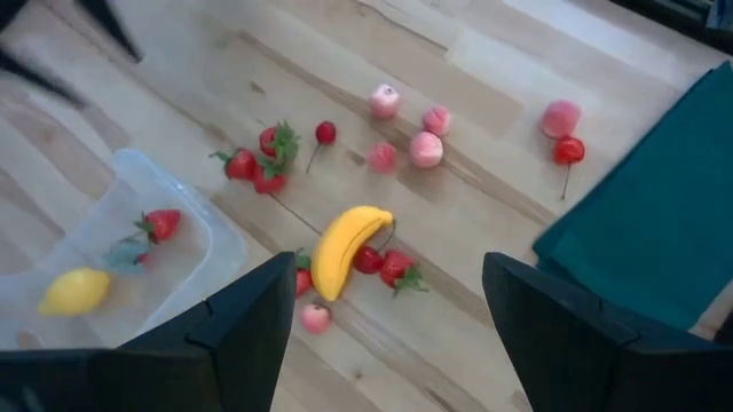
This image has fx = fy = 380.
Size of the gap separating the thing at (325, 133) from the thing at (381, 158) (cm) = 3.8
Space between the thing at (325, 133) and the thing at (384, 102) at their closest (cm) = 4.0
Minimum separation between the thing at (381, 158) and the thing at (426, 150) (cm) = 1.6
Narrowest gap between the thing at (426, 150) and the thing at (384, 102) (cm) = 3.7
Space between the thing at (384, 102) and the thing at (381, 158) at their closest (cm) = 3.1
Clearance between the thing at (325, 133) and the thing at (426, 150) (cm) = 7.6
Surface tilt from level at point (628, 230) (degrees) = 2
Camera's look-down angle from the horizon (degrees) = 75
